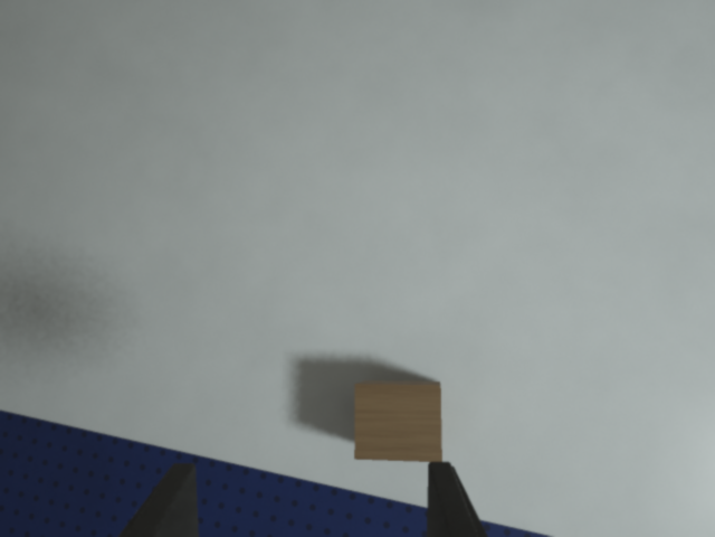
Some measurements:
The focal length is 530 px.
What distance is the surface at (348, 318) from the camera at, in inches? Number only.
13.1
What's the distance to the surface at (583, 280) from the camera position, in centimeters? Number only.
31.7
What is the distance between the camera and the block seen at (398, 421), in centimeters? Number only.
27.8
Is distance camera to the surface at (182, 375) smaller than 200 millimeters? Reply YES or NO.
NO
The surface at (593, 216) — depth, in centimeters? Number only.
32.2
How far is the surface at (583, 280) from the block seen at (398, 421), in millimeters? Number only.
142
